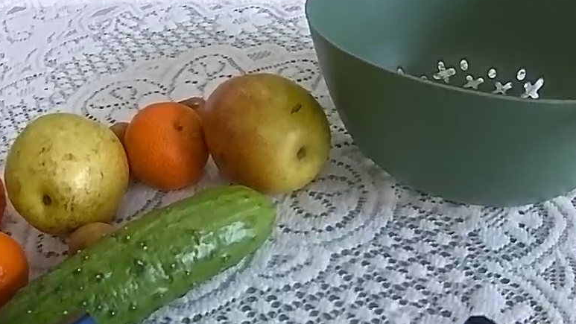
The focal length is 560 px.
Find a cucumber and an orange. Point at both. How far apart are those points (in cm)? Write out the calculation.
Cucumber: at (182, 244), depth: about 22.9 cm
Orange: at (166, 140), depth: about 28.4 cm
Offset across the image: about 5.1 cm
Depth offset = 28.4 - 22.9 = 5.5 cm
Distance = sqrt(offset across the image^2 + depth offset^2) = sqrt(5.1^2 + 5.5^2) = 7.5 cm
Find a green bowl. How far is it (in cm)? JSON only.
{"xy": [431, 49], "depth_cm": 37.5}
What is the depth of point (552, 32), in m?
0.33
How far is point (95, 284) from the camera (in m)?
0.21
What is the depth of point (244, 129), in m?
0.26
